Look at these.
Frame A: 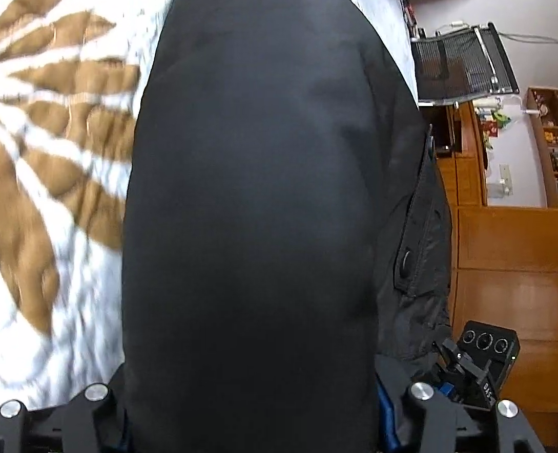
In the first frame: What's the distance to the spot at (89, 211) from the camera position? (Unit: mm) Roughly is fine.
104
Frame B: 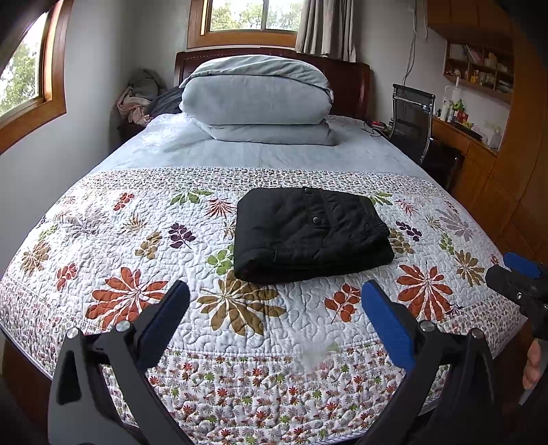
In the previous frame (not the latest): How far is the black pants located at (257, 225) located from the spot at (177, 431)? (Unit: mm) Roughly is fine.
54
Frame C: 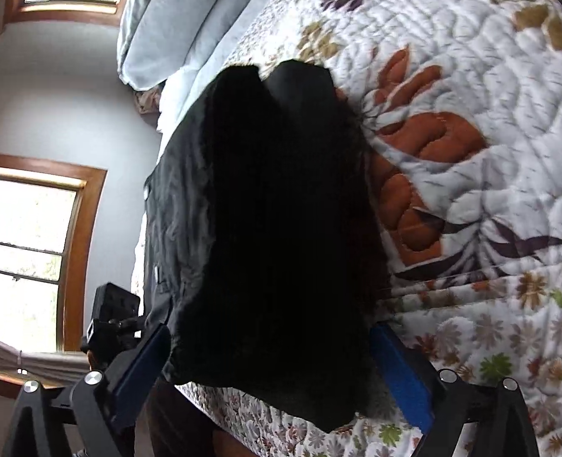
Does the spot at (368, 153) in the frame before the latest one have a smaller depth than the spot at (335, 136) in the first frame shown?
no
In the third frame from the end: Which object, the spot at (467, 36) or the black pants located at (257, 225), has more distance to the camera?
spot at (467, 36)
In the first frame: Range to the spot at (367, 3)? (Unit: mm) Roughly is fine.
570
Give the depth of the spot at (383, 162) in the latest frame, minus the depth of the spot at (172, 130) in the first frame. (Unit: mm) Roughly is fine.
43
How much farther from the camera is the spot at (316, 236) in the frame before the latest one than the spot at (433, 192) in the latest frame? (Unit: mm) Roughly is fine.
307
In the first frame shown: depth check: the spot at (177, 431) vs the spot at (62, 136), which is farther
spot at (62, 136)
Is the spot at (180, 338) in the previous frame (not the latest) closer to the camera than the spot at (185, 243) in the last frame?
no
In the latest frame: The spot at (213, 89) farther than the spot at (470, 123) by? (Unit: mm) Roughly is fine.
29
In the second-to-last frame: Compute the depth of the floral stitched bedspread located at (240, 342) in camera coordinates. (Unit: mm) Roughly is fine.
293
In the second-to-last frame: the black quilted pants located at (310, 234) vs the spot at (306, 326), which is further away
black quilted pants located at (310, 234)
